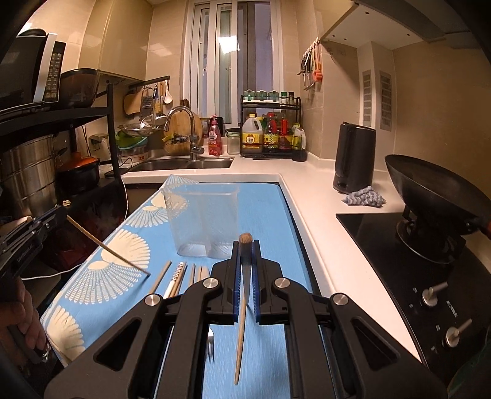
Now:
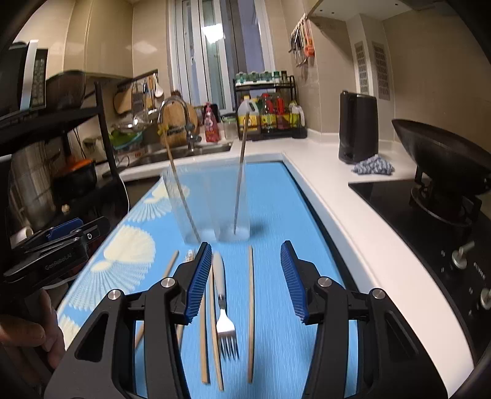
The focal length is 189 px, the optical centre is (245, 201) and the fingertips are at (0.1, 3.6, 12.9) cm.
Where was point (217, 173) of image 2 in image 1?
[214, 189]
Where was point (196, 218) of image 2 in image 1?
[189, 231]
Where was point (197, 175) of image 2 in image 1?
[195, 188]
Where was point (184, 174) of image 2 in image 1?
[183, 186]
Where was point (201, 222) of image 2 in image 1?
[194, 235]
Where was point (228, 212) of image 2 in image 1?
[219, 230]
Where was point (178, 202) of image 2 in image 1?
[174, 213]
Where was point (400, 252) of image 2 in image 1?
[372, 285]
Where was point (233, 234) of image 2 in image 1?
[223, 251]
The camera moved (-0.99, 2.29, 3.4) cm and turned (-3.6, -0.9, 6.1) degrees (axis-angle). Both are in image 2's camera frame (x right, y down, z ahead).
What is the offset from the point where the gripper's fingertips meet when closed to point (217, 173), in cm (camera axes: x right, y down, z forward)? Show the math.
In image 1: (214, 189)
Lens distortion: too large to triangulate
Estimated depth ≈ 31.2 cm
Right of the camera = (x - centre x) * depth / focal length = (217 - 245) * 31.2 / 189 = -4.6 cm
Down from the camera = (y - centre y) * depth / focal length = (173 - 201) * 31.2 / 189 = -4.6 cm
Offset = (right, down, depth) - fingertips = (-4.6, -4.6, 31.2) - (0.1, 3.6, 12.9) = (-4.7, -8.2, 18.3) cm
Between the fingers? no
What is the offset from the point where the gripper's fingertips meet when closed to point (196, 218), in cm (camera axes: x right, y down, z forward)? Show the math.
In image 1: (189, 231)
Lens distortion: small
Without the rotation = (189, 231) rotated by (3.6, 0.9, -6.1) degrees = (196, 224)
Shift in y = 224 - 218 = 6 px, too small to triangulate
Estimated depth ≈ 35.9 cm
Right of the camera ≈ -9.5 cm
Down from the camera ≈ 3.3 cm
Offset = (right, down, depth) - fingertips = (-9.5, 3.3, 35.9) - (0.1, 3.6, 12.9) = (-9.6, -0.3, 23.0) cm
Between the fingers? no
